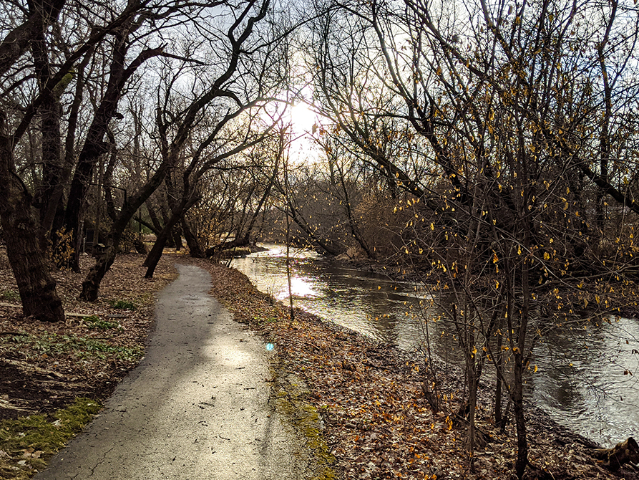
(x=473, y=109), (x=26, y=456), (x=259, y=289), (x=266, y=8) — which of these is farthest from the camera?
(x=259, y=289)

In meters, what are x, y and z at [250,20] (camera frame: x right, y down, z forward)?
(-2.30, -7.25, 15.33)

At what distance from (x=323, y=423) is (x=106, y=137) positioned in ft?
50.2

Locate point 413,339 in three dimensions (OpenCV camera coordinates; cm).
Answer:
(248, 265, 1280)

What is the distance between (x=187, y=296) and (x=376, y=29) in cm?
997

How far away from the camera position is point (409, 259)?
7.61 metres

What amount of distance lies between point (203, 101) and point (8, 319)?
9.16m

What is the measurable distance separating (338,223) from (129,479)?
2632 centimetres

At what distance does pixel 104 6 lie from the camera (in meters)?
5.89

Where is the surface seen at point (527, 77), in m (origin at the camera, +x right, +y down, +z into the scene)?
(2.58, -2.01, 5.91)

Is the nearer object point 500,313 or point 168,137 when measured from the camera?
point 500,313

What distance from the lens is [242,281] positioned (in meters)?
20.3

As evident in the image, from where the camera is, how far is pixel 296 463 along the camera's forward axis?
5.28m

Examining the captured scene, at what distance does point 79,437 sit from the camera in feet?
17.5

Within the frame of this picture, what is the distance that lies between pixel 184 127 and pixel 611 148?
41.0ft

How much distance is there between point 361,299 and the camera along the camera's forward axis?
1860cm

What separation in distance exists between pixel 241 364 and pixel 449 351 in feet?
17.8

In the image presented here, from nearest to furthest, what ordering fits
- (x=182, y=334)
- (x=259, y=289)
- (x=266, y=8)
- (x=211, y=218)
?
(x=182, y=334)
(x=266, y=8)
(x=259, y=289)
(x=211, y=218)

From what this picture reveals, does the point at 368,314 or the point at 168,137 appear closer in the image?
the point at 368,314

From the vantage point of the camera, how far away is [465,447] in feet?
20.0

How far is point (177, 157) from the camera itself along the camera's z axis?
16667 mm

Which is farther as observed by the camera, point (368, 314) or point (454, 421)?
point (368, 314)

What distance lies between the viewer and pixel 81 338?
8.59m
